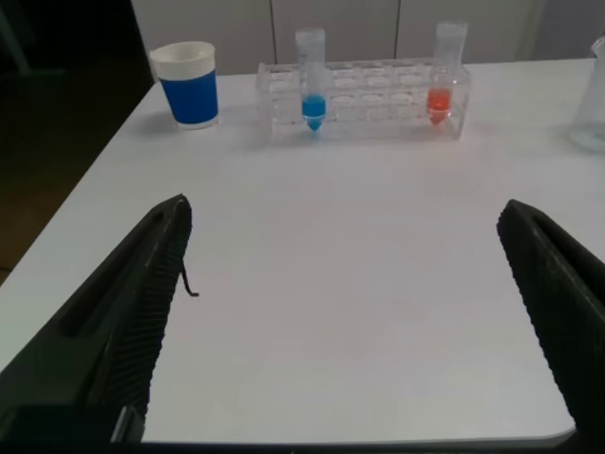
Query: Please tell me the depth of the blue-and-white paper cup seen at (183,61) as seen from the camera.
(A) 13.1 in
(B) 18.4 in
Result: (B) 18.4 in
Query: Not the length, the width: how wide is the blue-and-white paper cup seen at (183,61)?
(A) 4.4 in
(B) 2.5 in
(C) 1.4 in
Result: (B) 2.5 in
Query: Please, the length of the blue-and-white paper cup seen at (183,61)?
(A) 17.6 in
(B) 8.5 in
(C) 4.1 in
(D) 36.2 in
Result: (C) 4.1 in
